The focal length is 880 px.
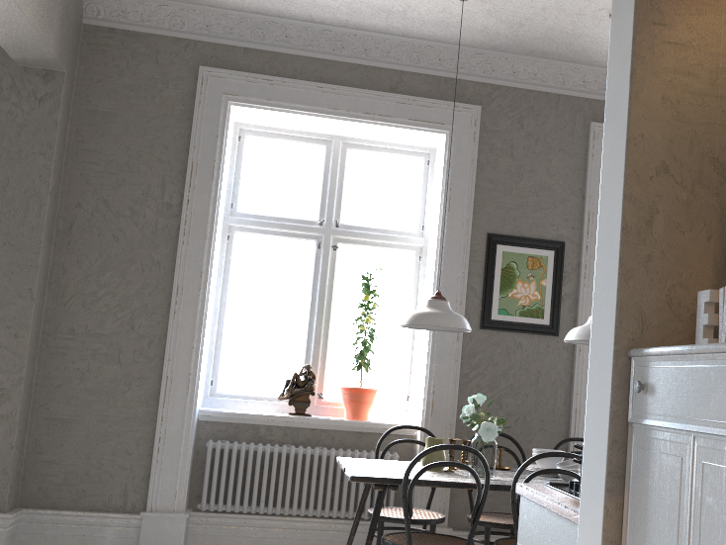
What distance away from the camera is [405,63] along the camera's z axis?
18.5ft

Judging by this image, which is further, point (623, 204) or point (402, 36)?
point (402, 36)

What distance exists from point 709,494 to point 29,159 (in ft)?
14.7

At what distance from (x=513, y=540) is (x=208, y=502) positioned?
2070mm

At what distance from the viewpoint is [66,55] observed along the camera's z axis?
206 inches

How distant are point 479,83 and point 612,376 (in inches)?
153

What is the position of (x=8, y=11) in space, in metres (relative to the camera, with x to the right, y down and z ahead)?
(-1.69, -1.25, 4.42)

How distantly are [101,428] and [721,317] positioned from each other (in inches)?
164

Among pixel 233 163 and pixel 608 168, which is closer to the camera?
pixel 608 168

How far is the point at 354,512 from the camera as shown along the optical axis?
214 inches

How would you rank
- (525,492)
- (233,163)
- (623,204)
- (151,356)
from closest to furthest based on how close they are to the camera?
(623,204), (525,492), (151,356), (233,163)

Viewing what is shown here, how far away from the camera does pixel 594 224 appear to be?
5607mm

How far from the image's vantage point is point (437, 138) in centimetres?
573

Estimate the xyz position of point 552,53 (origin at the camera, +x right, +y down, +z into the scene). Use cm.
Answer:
(120, -138, 547)

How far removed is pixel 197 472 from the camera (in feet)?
17.9

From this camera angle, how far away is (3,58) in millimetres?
5222

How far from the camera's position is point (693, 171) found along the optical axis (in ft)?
7.07

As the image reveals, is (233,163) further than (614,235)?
Yes

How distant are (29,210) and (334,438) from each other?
222 centimetres

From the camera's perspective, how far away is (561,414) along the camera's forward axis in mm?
5475

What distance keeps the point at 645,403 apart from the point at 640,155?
625mm

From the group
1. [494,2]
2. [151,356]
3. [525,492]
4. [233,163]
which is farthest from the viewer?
[233,163]

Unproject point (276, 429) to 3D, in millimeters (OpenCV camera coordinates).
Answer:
(-533, 979, 5526)
